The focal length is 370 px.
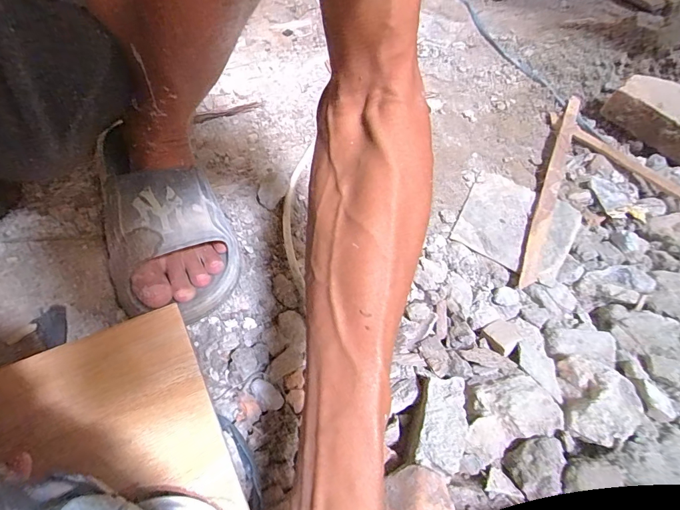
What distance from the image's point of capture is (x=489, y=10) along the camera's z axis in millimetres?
944

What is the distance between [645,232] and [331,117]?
1.733ft

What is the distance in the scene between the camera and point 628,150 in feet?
2.10

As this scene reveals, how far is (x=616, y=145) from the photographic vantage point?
652 millimetres

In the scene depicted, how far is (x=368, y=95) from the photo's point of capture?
226 mm

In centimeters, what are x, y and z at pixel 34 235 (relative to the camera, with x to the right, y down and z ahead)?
(-34.8, -2.2, 42.3)

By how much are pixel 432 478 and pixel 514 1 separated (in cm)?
119.4

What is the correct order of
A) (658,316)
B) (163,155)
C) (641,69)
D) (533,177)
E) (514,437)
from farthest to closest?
1. (641,69)
2. (533,177)
3. (658,316)
4. (163,155)
5. (514,437)

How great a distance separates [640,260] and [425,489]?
440 mm

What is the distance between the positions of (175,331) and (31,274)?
9.36 inches

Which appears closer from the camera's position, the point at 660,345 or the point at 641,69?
the point at 660,345

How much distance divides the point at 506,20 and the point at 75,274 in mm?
1023

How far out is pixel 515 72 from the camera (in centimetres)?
74.8

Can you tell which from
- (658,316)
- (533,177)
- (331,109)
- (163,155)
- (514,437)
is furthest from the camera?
(533,177)

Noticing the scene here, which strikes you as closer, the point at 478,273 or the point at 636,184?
the point at 478,273

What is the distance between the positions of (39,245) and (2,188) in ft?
0.30

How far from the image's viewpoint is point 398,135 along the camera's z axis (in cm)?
22.0

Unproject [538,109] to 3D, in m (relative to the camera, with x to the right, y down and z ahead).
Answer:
(0.370, -0.271, 0.691)

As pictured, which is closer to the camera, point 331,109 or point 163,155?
point 331,109

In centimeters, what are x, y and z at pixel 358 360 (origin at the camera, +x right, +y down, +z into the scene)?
(1.0, 5.7, 20.1)

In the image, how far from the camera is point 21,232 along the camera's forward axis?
1.390 feet

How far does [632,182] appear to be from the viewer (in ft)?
1.92

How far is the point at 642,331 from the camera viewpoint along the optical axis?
0.43 meters
